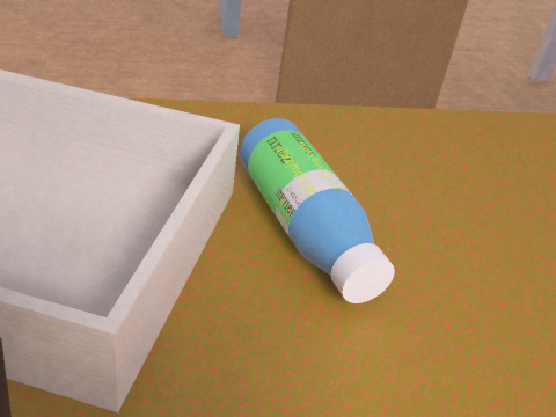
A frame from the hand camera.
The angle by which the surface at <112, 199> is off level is 0 deg.
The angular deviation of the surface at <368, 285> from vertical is 0 deg.
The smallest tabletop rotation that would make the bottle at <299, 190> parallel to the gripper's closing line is 69 deg.
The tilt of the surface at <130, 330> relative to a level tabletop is 90 deg.
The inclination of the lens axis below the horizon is 37 deg.
